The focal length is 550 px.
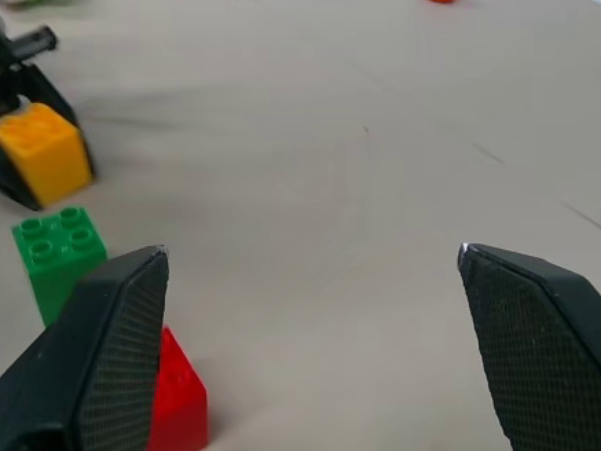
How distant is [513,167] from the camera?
0.350 m

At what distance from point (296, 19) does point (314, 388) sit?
1.303 feet

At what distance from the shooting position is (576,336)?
70 mm

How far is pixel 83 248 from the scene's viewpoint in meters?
0.209

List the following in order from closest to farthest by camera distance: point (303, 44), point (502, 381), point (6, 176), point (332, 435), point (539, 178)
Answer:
point (502, 381)
point (332, 435)
point (6, 176)
point (539, 178)
point (303, 44)

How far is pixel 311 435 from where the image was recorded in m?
0.198

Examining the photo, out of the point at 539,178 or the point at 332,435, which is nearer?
the point at 332,435

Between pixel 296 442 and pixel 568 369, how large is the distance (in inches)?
5.63

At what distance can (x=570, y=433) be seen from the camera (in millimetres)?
71

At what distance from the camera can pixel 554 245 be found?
29.4 centimetres

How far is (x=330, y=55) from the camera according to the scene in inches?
18.04

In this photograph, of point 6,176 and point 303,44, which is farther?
point 303,44

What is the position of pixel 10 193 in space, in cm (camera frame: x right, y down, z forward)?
(-15.0, -1.7, 27.2)

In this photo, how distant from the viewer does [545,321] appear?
0.075 m

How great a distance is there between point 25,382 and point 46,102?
0.888ft

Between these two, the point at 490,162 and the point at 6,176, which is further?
the point at 490,162

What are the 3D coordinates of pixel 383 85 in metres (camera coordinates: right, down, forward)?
(0.064, -0.108, 0.423)

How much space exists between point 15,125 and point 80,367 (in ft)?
0.799

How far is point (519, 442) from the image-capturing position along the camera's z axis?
0.085 metres

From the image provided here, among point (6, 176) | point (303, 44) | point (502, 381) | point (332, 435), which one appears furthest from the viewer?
point (303, 44)

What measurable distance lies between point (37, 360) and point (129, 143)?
28.2 cm

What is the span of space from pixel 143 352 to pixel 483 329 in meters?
0.058

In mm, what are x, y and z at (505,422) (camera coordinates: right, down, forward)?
(32, 31, 89)
